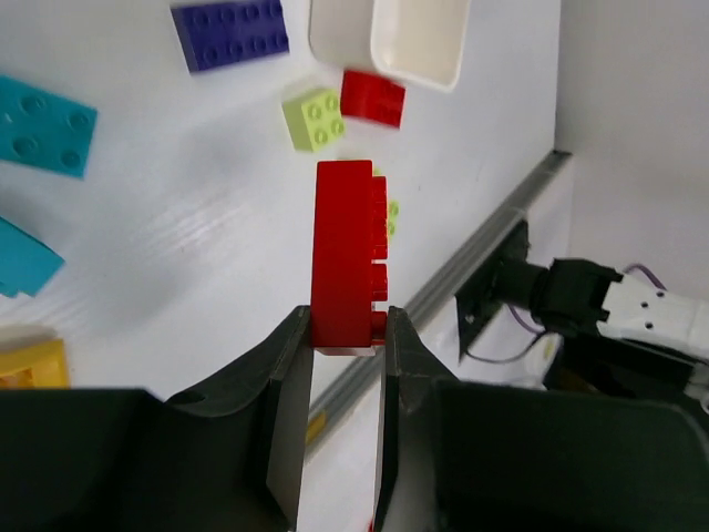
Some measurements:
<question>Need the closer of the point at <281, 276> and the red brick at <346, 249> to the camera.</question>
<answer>The red brick at <346, 249>, it seems.</answer>
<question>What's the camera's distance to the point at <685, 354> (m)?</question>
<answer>About 0.434 meters from the camera.</answer>
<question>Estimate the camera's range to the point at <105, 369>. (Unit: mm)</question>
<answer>Roughly 235 millimeters.</answer>
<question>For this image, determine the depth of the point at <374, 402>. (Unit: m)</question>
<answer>0.442 meters from the camera.</answer>
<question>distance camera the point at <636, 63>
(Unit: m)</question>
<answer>0.588 meters or so.</answer>
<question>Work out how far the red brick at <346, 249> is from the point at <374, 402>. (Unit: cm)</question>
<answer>Roughly 33.4 centimeters in a straight line.</answer>
